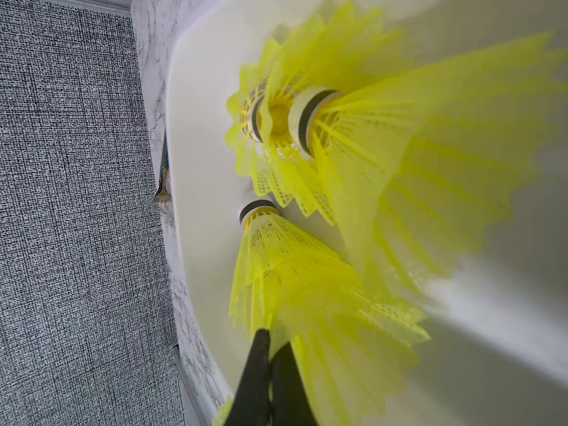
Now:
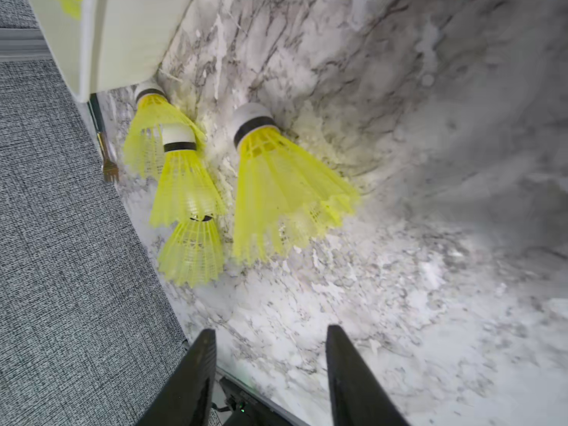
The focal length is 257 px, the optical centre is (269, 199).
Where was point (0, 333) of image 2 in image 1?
[13, 304]
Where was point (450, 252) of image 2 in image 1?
out of view
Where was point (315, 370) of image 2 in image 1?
out of view
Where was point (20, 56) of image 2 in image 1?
[96, 6]
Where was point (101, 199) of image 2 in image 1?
[138, 192]
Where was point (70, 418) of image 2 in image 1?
[58, 391]
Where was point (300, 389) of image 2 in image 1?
out of view
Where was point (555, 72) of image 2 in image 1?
out of view
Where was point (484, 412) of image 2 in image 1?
out of view
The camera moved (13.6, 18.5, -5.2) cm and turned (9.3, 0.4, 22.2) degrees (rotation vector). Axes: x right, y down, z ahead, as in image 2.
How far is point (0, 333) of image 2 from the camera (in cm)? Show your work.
Same point in image 1: (13, 304)
Lens distortion: small, but non-square pixels can throw off triangulation
Depth ≈ 47.1 cm
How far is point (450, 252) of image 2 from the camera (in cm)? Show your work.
Same point in image 1: out of view, so can't triangulate
Depth ≈ 10.7 cm
